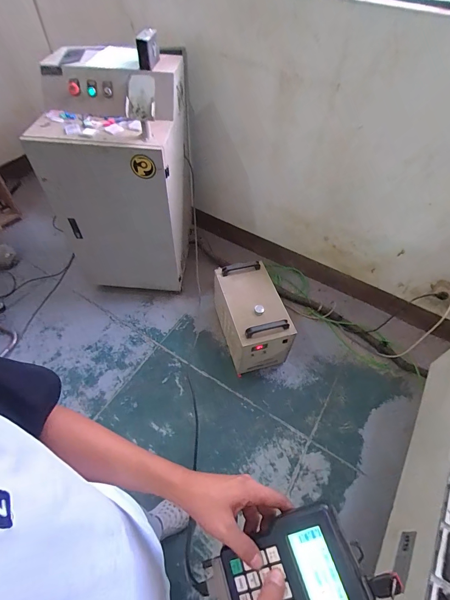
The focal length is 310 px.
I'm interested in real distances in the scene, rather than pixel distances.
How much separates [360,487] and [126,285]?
62.36 inches

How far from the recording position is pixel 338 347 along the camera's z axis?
68.30 inches

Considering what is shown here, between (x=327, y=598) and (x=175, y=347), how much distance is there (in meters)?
1.462

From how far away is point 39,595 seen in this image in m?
0.225

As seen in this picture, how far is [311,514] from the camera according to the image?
0.351 m

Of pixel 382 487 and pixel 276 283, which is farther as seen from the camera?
pixel 276 283

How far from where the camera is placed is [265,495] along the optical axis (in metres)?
0.379

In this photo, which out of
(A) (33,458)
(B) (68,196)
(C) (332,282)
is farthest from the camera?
(C) (332,282)

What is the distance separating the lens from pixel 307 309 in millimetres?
1907

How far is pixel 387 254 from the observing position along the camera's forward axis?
5.470ft

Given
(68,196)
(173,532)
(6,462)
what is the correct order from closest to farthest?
1. (6,462)
2. (173,532)
3. (68,196)

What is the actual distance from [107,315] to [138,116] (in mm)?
1095

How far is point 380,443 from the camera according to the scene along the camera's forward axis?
1441 mm

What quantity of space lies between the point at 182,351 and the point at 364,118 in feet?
4.625

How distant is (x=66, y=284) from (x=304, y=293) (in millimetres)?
1473

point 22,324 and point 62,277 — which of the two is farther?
point 62,277

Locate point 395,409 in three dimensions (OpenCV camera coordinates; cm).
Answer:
(83.6, 54.0, 152.4)

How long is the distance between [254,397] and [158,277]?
2.926 feet

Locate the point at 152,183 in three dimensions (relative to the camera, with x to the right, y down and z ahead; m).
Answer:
(-0.316, -0.507, 1.352)

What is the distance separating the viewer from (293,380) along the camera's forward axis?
63.92 inches

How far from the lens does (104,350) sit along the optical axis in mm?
1714

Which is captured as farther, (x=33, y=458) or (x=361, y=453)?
(x=361, y=453)

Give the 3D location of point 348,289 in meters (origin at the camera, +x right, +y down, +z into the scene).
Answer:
(0.747, -0.062, 1.884)
